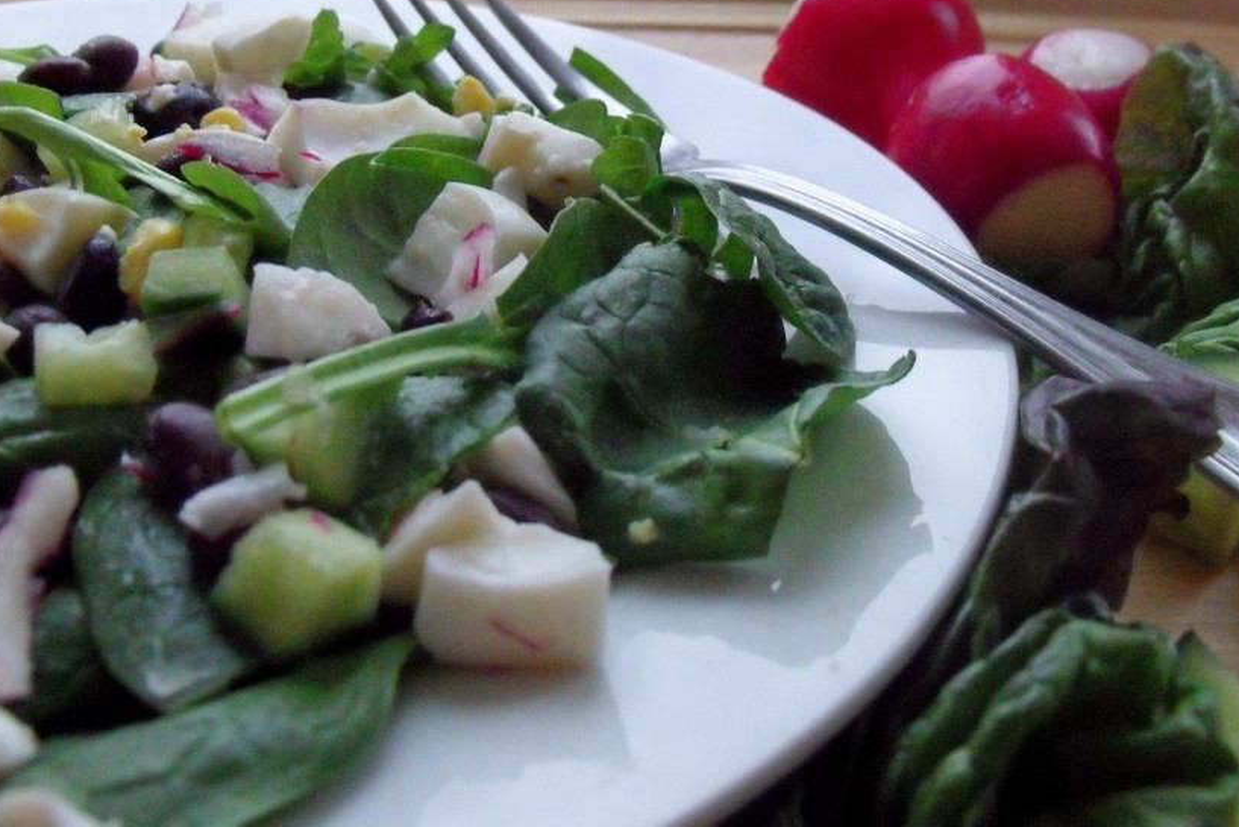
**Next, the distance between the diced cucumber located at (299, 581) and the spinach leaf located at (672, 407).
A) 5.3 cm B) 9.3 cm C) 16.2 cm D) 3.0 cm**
A

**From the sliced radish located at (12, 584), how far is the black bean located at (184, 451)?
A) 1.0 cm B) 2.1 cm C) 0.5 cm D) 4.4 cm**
B

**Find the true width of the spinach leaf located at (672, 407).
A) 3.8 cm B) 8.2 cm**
A

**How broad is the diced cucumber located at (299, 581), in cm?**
1.6 cm

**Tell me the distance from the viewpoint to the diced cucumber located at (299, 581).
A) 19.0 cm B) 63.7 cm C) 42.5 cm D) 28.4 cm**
A

